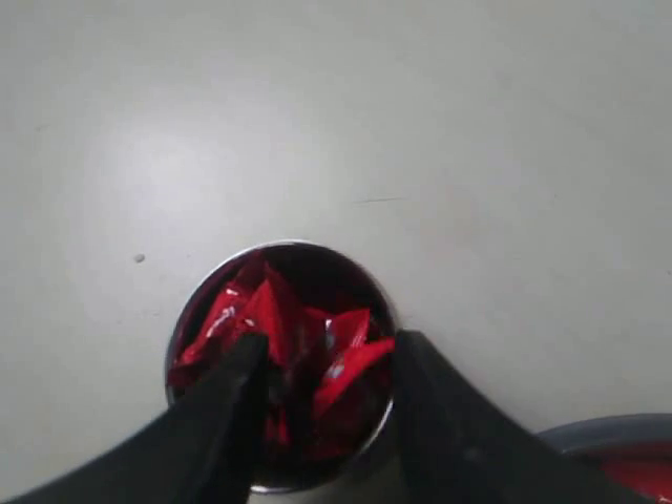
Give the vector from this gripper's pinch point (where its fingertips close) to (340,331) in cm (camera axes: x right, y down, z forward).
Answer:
(0.2, -0.3, 2.7)

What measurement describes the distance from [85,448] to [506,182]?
211mm

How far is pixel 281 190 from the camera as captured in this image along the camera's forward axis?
0.809 feet

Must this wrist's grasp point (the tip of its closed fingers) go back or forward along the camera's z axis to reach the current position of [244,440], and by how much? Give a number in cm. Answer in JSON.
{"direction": "back", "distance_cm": 3.5}

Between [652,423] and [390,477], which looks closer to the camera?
[652,423]

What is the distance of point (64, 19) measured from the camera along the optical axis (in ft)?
1.045

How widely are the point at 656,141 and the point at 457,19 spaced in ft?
0.366

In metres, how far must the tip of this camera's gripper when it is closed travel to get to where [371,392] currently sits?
0.023

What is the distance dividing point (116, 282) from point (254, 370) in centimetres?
17.0

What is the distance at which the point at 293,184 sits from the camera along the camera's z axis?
24.7 cm

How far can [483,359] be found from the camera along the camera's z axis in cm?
20.3

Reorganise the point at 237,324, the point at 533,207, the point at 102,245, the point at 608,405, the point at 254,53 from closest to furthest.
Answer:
the point at 237,324
the point at 608,405
the point at 533,207
the point at 102,245
the point at 254,53

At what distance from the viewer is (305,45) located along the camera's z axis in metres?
0.278

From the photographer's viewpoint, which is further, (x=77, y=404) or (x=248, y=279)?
(x=77, y=404)

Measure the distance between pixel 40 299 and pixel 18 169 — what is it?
3.10 inches

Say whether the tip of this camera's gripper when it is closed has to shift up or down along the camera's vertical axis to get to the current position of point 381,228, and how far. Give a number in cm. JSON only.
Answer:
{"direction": "up", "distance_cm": 3.3}

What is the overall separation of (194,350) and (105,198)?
15.0 cm

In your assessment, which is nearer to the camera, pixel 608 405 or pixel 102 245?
pixel 608 405

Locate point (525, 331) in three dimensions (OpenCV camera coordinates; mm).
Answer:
(75, 40, 204)

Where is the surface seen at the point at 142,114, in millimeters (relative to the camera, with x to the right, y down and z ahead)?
(-103, -62, 279)

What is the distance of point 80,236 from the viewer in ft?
0.838

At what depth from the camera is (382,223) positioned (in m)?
0.231

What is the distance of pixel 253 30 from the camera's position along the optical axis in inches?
11.37

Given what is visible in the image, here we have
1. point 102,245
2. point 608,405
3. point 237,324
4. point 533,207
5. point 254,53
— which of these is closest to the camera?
point 237,324

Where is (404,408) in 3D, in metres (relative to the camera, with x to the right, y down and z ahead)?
(0.014, 0.035, 0.100)

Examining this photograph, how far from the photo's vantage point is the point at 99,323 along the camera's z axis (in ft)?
0.773

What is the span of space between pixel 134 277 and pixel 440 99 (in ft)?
0.550
